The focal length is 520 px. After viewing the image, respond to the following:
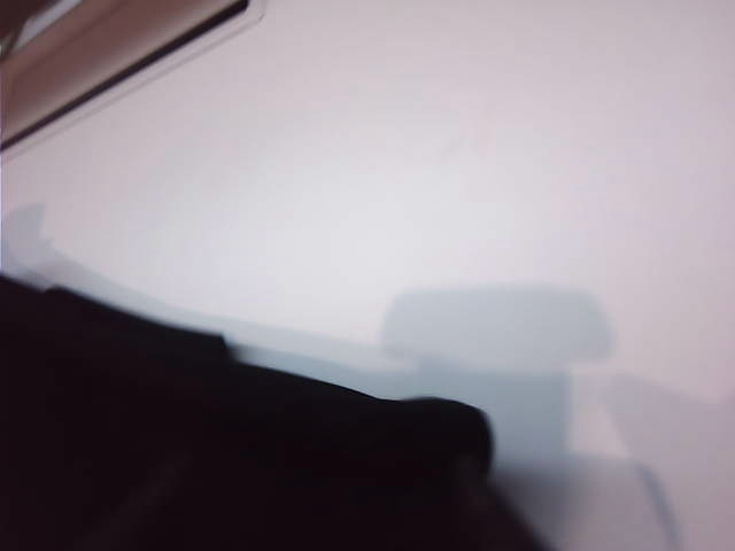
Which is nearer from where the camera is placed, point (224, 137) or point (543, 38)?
point (543, 38)

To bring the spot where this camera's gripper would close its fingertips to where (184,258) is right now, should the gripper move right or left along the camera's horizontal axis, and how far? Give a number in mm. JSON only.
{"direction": "left", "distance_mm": 110}

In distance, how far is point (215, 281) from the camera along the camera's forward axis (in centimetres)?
30.6

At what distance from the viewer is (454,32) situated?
25.8cm

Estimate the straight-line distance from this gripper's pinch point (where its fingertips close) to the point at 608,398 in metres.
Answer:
0.12

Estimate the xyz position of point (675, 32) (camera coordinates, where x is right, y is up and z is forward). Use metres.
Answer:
(0.115, 0.092, 0.199)

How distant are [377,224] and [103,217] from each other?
24.9 centimetres

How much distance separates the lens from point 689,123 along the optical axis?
0.19 meters

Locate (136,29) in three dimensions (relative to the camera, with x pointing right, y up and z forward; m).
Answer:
(-0.204, 0.209, 0.449)

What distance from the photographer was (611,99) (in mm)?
206

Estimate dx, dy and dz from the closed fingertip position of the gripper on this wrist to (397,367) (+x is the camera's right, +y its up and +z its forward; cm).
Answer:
(1.9, -0.4, 13.0)

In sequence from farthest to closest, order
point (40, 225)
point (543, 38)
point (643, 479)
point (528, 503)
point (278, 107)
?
point (40, 225), point (278, 107), point (543, 38), point (643, 479), point (528, 503)

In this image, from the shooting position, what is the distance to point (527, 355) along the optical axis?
197 mm

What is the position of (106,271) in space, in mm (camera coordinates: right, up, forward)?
(-189, 2, 371)

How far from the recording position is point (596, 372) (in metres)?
0.18

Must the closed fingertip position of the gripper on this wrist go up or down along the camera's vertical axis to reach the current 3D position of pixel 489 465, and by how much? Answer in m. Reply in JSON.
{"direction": "down", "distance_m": 0.033}

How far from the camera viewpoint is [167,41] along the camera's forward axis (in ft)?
1.35

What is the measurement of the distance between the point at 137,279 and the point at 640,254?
30.0cm

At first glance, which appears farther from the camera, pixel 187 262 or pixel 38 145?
pixel 38 145

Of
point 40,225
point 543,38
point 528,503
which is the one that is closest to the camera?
point 528,503

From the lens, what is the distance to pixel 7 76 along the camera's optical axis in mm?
596

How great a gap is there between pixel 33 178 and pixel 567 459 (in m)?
0.51

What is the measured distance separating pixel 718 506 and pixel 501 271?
0.341 feet

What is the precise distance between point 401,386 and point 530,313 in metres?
0.06

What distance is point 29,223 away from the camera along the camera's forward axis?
0.46m

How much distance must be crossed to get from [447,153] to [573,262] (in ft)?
0.26

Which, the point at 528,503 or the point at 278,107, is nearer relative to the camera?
the point at 528,503
